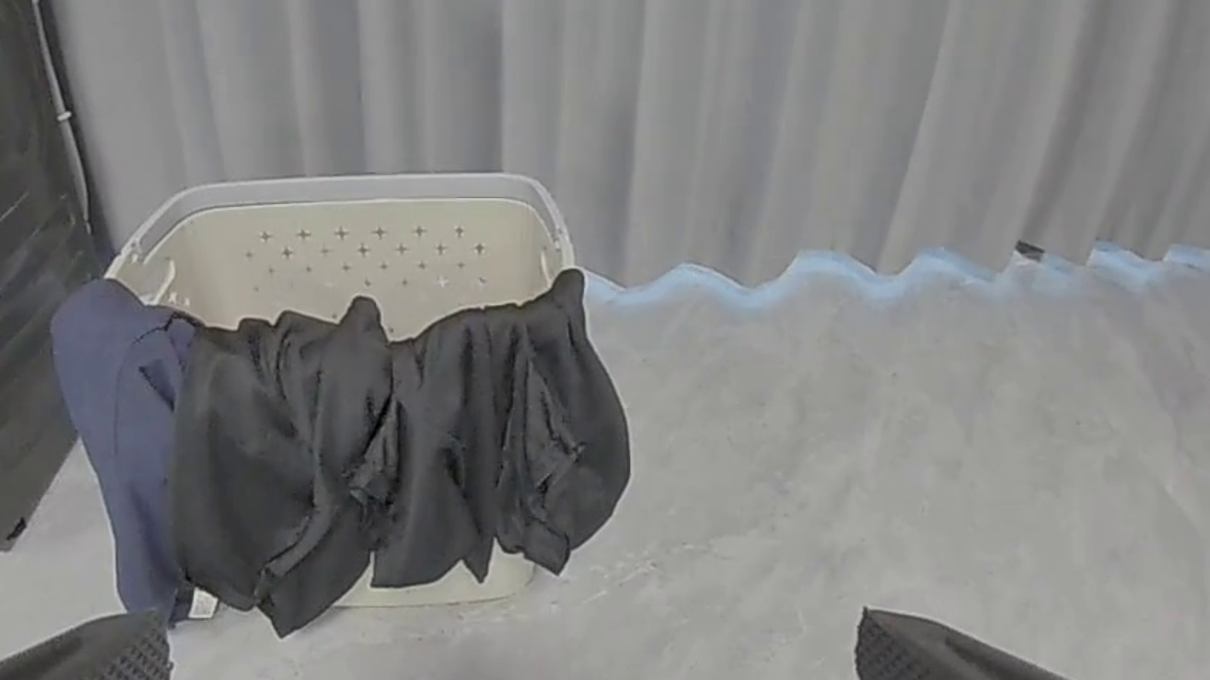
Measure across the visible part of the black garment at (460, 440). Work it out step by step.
Physical span ≈ 33.6 cm
Opposite edges: (171, 495), (621, 410)
Span in the image = √((621 - 171)² + (495 - 410)²) = 458 px
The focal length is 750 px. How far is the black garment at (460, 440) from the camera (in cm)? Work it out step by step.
Distance = focal length × physical span / span in the image = 750 × 33.6 / 458 = 55.0 cm
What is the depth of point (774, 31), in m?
0.999
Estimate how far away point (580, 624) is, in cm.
67.9
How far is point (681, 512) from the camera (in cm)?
80.2
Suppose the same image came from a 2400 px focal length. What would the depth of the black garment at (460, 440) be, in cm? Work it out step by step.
Distance = focal length × physical span / span in the image = 2400 × 33.6 / 458 = 176.1 cm
